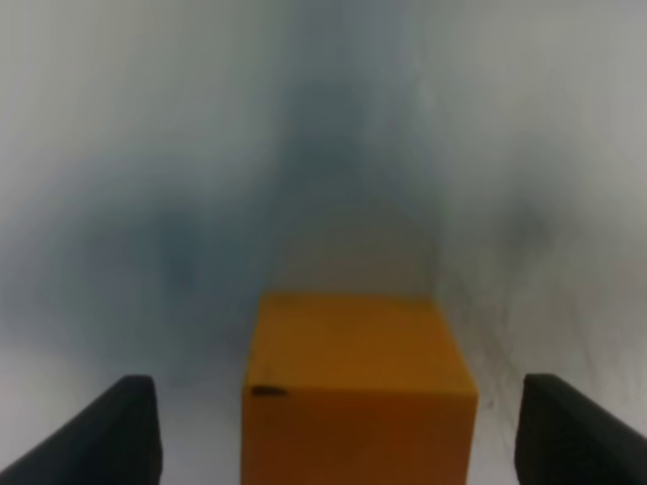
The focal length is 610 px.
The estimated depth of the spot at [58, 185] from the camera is 6.4 inches.
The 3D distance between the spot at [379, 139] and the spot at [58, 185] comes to 3.3 inches.
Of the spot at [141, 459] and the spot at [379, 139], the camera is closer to the spot at [141, 459].
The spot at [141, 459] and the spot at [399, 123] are 3.8 inches apart.
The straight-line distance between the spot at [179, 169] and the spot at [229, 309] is 1.6 inches.
